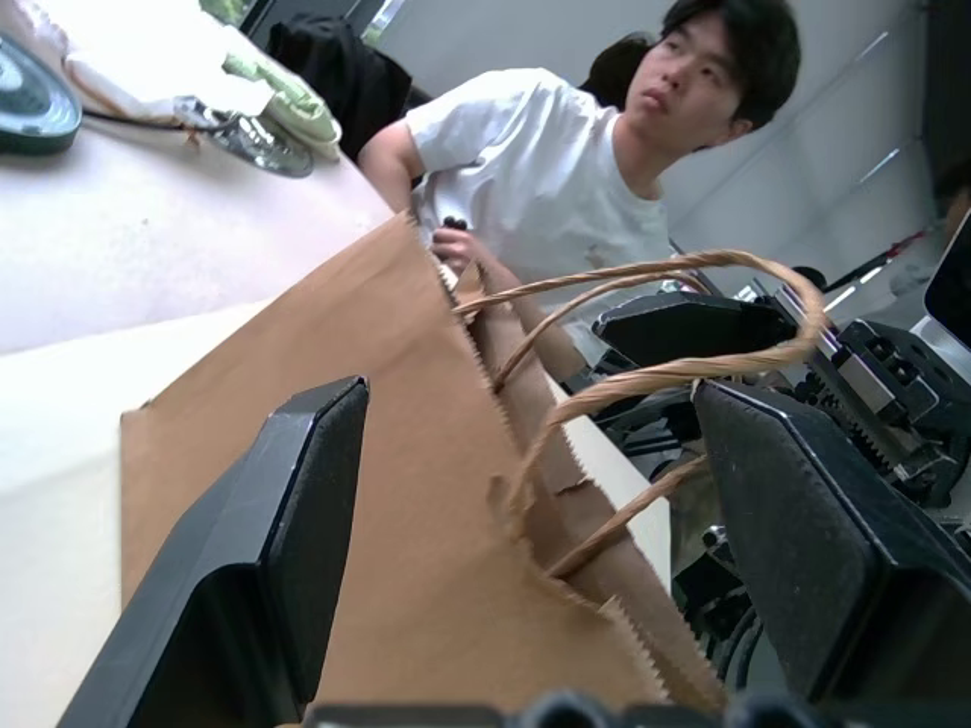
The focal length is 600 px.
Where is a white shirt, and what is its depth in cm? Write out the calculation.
Location: (513, 144)
Endpoints: (415, 193), (615, 159)
Apparent size = √((615 - 415)² + (193 - 159)²) = 203 px
Physical size ≈ 30.9 cm
Distance = focal length · physical size / apparent size = 600 · 30.9 / 203 = 91.3 cm
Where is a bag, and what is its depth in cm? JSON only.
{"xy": [452, 615], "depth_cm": 12.4}
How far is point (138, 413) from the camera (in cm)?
24.6
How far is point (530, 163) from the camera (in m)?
0.90
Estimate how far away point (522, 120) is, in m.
0.89
